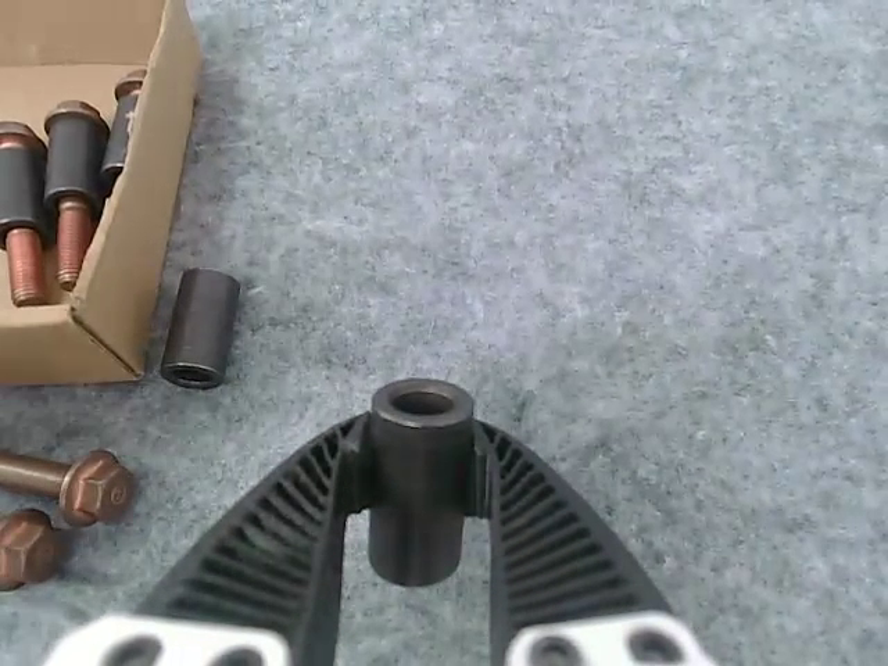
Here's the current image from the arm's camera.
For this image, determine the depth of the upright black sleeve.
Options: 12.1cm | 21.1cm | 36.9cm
12.1cm
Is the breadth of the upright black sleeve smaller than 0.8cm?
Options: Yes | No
No
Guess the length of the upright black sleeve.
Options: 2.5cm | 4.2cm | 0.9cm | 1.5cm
4.2cm
